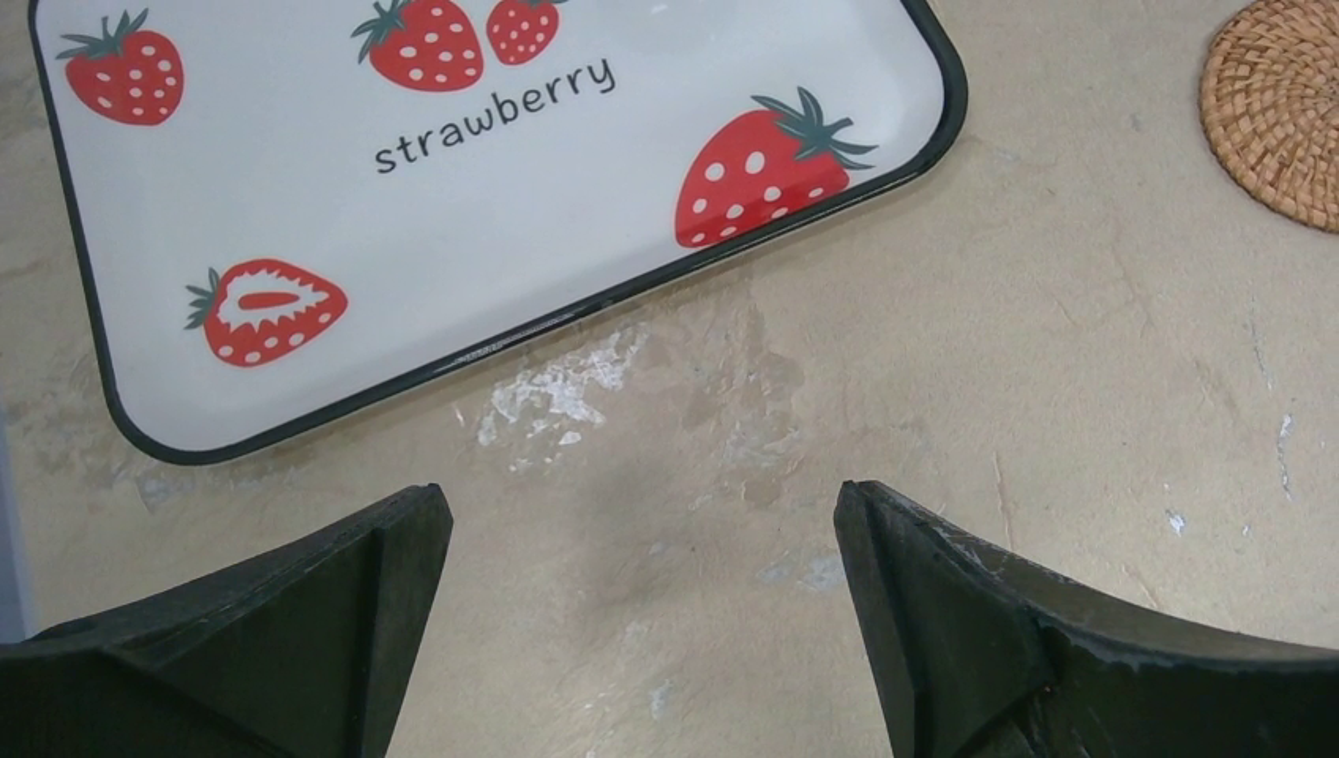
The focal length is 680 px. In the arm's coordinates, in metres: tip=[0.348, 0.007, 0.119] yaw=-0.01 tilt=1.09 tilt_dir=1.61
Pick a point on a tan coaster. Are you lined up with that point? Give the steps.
Tan coaster: at (1271, 70)
Where the gripper would land if lowered vertically: (684, 526)
Gap right in the picture ≈ 0.232 m
Gap up in the picture ≈ 0.173 m
Picture right, in the arm's axes = (cos(yaw), sin(yaw)) = (cos(-0.01), sin(-0.01)) = (1.000, -0.010)
Picture up, in the arm's axes = (-sin(yaw), cos(yaw)) = (0.010, 1.000)
Move = gap right · picture right + gap up · picture up = 0.232 · (1.000, -0.010) + 0.173 · (0.010, 1.000) = (0.234, 0.171) m
New position = tip + move = (0.348, 0.007) + (0.234, 0.171) = (0.582, 0.178) m
Length of the move = √(0.234² + 0.171²) = 0.290 m
Lined up (within 0.02 m)? 0.290 ≥ 0.02, so no
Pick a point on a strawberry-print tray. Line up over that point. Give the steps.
Strawberry-print tray: at (382, 180)
Where the gripper would land if lowered vertically: (684, 526)
Gap right in the picture ≈ -0.126 m
Gap up in the picture ≈ 0.142 m
Picture right, in the arm's axes = (cos(yaw), sin(yaw)) = (cos(-0.01), sin(-0.01)) = (1.000, -0.010)
Picture up, in the arm's axes = (-sin(yaw), cos(yaw)) = (0.010, 1.000)
Move = gap right · picture right + gap up · picture up = -0.126 · (1.000, -0.010) + 0.142 · (0.010, 1.000) = (-0.125, 0.143) m
New position = tip + move = (0.348, 0.007) + (-0.125, 0.143) = (0.223, 0.150) m
Length of the move = √((-0.125)² + 0.143²) = 0.190 m
Already lined up (within 0.02 m)? 0.190 ≥ 0.02, so no
